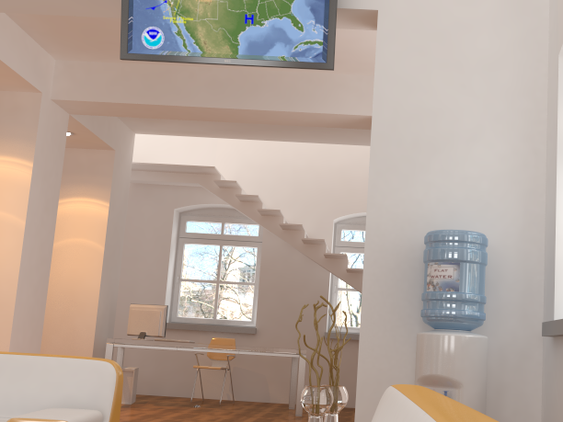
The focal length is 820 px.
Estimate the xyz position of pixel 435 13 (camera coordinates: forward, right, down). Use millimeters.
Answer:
(5293, 1011, -1300)

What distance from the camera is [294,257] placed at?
38.0 feet

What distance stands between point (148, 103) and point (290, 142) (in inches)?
162

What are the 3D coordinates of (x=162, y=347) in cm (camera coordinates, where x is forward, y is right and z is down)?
(934, -133, 154)

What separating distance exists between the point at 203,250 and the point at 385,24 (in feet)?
29.5

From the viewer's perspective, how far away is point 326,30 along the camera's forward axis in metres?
5.22

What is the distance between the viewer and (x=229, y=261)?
13.8 metres

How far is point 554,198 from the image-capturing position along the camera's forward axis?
15.6 feet

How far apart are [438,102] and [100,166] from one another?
19.2 ft

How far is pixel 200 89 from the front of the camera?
7971 millimetres

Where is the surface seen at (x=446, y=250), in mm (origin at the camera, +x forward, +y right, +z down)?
(4594, 942, 226)

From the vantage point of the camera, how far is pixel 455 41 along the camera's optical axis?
5.25 meters

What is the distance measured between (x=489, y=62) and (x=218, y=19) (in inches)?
69.9

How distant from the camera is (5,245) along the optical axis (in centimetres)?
770

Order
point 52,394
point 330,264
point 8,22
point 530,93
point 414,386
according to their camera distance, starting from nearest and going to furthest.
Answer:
point 414,386, point 52,394, point 530,93, point 8,22, point 330,264

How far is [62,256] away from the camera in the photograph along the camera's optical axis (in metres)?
9.94

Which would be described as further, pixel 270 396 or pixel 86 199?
pixel 270 396

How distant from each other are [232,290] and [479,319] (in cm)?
938

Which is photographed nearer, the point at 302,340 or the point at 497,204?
the point at 497,204

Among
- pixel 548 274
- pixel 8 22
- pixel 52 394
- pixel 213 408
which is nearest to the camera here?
pixel 52 394

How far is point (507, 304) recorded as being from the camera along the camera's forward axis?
16.2 feet

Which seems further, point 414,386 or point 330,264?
point 330,264

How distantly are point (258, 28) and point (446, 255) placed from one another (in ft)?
6.29
